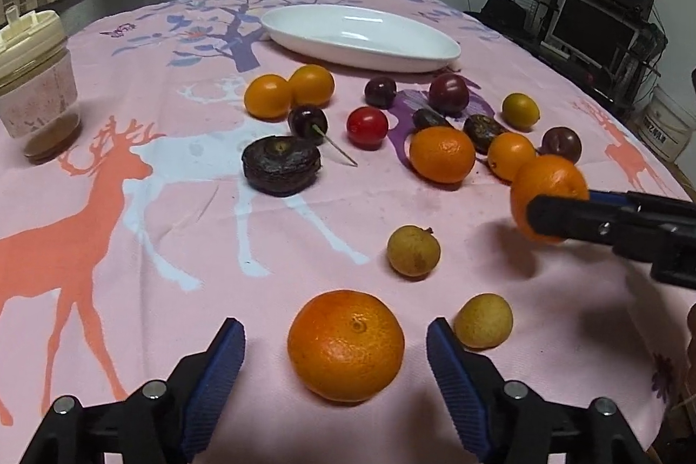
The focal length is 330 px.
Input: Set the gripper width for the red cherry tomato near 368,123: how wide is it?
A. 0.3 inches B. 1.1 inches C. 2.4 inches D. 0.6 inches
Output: B.
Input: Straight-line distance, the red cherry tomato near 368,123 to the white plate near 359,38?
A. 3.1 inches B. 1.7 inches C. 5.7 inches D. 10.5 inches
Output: D.
